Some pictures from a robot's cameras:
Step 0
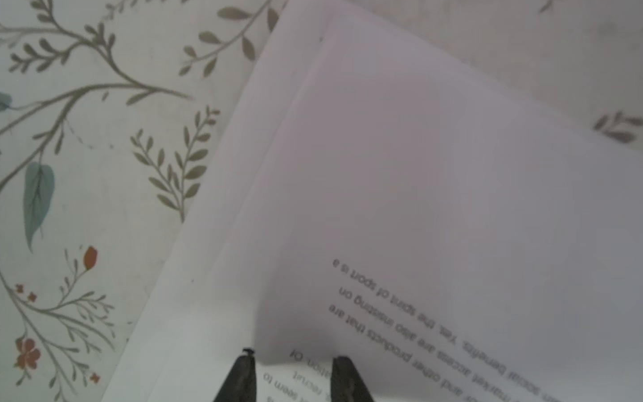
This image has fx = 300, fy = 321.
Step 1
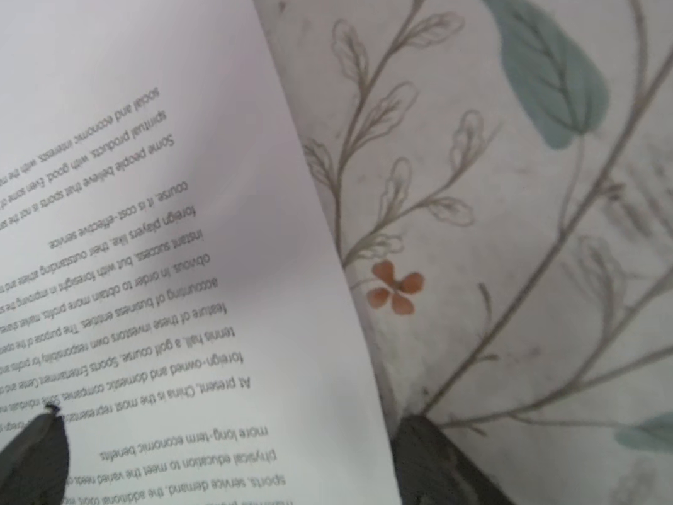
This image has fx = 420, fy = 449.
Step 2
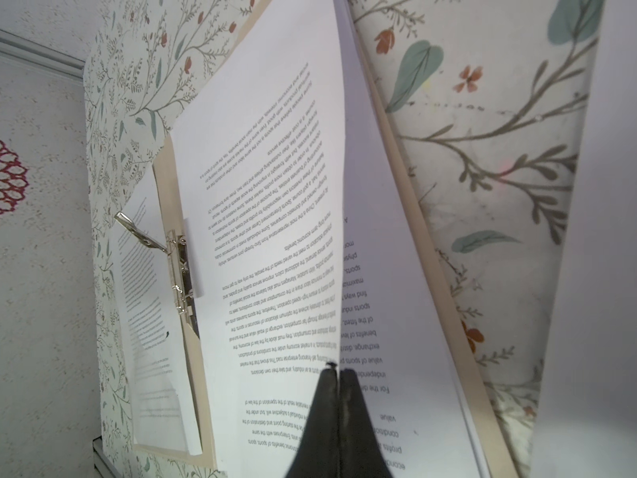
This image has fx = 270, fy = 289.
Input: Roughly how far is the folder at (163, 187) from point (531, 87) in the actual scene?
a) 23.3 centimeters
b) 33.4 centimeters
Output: b
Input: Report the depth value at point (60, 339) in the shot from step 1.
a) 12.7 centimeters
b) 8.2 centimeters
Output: a
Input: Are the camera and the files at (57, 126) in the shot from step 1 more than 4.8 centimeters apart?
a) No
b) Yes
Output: b
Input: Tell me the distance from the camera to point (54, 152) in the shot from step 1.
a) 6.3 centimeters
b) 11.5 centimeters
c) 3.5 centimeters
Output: b
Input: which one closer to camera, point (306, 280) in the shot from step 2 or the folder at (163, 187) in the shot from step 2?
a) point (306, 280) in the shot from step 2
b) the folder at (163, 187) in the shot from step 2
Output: a
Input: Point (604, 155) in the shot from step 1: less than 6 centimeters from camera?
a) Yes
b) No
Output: b
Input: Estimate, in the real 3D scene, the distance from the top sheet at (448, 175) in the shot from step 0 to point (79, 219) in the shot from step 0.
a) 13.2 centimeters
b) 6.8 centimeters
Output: a
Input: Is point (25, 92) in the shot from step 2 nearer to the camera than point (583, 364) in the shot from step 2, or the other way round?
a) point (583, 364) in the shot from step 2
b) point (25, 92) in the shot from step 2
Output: a
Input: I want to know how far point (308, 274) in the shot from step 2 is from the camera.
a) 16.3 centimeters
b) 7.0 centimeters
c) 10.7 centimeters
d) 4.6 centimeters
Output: a
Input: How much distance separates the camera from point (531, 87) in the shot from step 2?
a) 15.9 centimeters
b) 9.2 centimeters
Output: b
